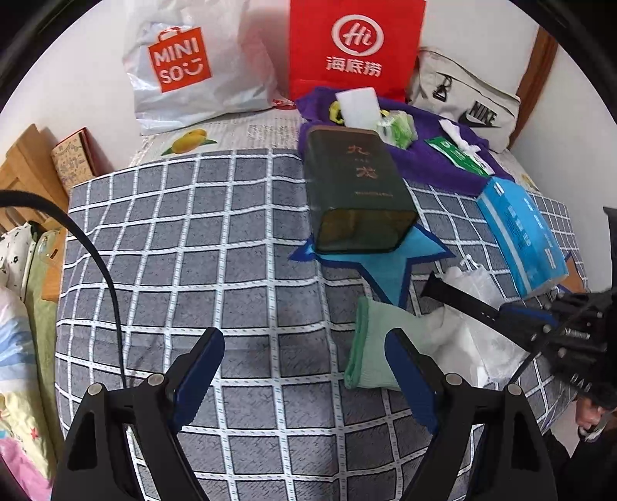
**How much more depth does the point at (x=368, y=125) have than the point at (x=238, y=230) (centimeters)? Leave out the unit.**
4

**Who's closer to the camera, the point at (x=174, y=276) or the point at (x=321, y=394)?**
point at (x=321, y=394)

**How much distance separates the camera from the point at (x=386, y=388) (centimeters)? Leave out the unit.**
15

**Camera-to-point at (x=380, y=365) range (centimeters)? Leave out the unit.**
15

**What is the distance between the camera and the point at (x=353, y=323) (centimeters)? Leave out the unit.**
18

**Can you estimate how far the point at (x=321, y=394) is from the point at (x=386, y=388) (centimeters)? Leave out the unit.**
5

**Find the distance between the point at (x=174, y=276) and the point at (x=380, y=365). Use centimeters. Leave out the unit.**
18

